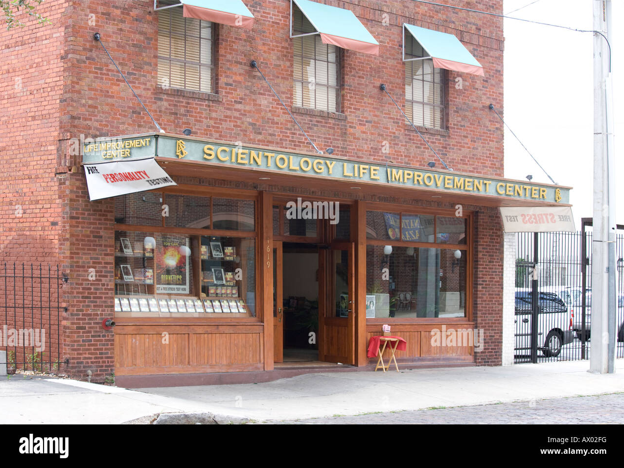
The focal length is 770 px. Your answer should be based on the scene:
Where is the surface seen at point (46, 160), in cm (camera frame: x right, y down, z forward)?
(-407, -112, 1174)

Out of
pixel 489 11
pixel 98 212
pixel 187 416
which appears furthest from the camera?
pixel 489 11

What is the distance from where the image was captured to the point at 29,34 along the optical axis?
12153 millimetres

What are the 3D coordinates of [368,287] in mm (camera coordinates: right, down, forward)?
(1116, 1044, 15046)

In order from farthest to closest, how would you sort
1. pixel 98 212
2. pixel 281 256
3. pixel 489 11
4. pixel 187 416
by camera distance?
1. pixel 489 11
2. pixel 281 256
3. pixel 98 212
4. pixel 187 416

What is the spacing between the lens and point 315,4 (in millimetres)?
14031

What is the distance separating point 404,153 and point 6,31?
24.8 feet

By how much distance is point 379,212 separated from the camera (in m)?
15.3

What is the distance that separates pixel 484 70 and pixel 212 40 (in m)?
6.48

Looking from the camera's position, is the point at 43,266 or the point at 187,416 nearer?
the point at 187,416

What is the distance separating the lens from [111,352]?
1167 centimetres

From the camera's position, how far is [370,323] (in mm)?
14944

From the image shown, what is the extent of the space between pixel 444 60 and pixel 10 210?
27.5ft

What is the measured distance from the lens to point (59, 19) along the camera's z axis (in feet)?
38.4

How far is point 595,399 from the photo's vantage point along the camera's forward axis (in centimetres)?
1246

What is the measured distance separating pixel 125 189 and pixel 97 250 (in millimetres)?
1279

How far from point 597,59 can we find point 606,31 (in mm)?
622

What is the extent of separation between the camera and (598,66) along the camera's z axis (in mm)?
15697

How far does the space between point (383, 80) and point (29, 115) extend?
21.9 ft

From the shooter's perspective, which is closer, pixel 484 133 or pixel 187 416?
pixel 187 416

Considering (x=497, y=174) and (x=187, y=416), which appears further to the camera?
(x=497, y=174)

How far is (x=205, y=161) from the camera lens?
10681 mm

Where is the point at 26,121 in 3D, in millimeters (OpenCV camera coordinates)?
(-4505, -1778, 12067)
